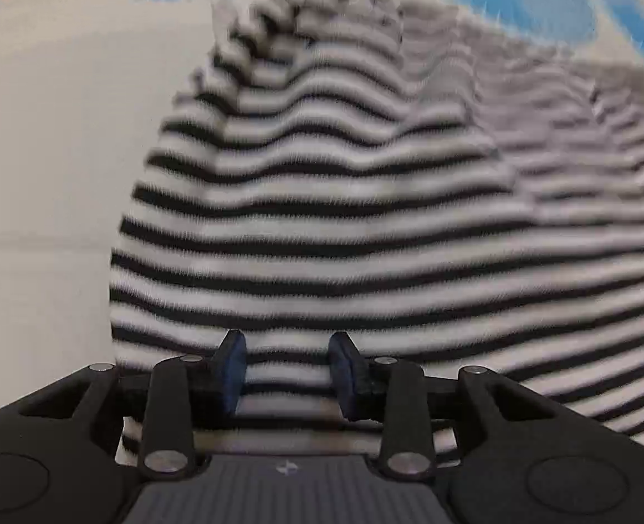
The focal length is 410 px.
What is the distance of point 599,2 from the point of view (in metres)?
0.347

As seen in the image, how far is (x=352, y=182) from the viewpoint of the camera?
6.64 inches

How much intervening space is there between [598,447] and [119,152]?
0.730 ft

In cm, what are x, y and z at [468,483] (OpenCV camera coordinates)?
(2.3, 3.4, 5.4)

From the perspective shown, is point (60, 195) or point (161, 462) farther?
point (60, 195)

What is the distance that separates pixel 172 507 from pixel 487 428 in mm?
56

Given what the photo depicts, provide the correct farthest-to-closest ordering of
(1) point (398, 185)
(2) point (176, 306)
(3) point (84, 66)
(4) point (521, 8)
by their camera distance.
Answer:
(4) point (521, 8) > (3) point (84, 66) > (1) point (398, 185) > (2) point (176, 306)

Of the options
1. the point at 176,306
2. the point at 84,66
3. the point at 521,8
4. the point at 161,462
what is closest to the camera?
the point at 161,462

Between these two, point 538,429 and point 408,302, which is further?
point 408,302

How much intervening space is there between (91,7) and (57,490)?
0.300 meters

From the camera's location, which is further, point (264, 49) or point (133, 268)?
point (264, 49)

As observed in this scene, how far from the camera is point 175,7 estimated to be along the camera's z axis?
0.225 meters

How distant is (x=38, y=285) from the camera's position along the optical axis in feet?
0.535

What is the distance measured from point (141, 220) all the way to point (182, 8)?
0.549 ft

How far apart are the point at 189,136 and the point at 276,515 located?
0.158 metres

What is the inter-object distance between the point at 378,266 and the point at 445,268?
0.028 m

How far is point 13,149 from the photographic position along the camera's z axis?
0.179m

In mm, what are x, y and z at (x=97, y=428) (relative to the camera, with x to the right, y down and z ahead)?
(-42, 33, 66)

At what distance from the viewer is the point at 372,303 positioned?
0.516 feet

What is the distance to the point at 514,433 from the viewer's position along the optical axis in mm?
65

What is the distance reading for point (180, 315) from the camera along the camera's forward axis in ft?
0.484

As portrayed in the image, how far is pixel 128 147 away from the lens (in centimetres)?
19.1

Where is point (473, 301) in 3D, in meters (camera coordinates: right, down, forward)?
(0.062, 0.016, 0.159)
